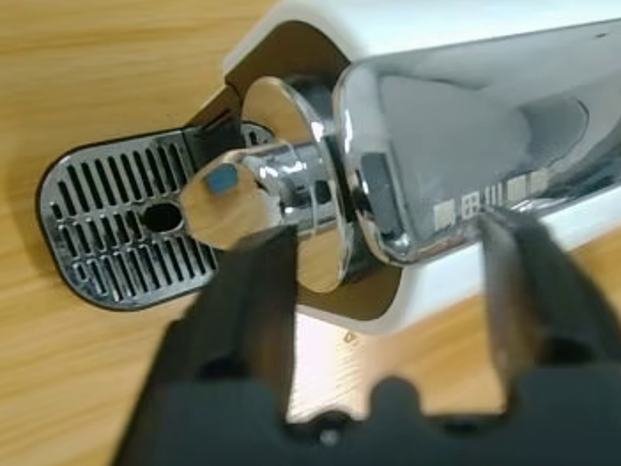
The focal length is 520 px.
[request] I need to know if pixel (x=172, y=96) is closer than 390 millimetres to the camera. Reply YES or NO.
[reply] YES
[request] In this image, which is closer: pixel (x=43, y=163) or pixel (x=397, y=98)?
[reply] pixel (x=397, y=98)
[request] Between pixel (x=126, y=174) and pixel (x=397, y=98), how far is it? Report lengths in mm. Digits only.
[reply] 187
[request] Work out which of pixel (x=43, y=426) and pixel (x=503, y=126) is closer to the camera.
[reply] pixel (x=503, y=126)
